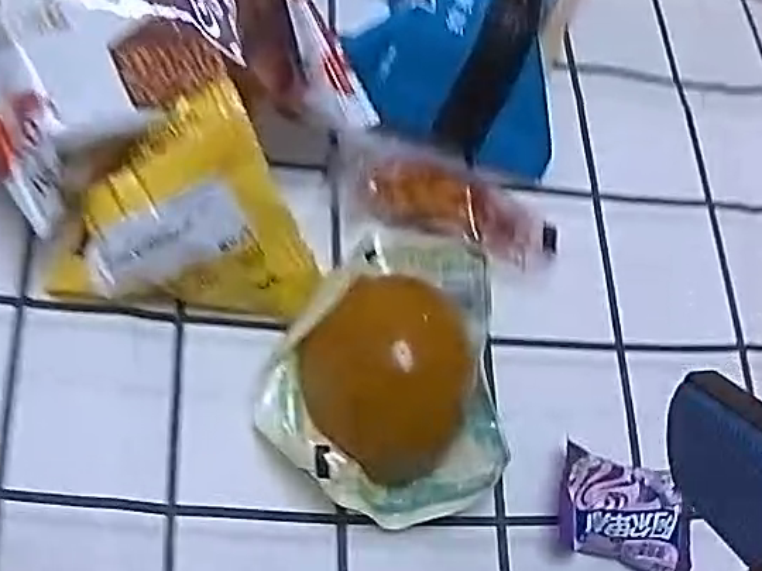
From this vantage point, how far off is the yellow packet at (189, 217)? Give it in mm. 218mm
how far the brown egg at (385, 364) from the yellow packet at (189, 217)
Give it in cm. 5.1cm
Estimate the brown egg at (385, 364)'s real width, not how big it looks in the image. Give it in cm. 3.7cm
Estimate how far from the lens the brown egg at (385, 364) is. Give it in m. 0.212m
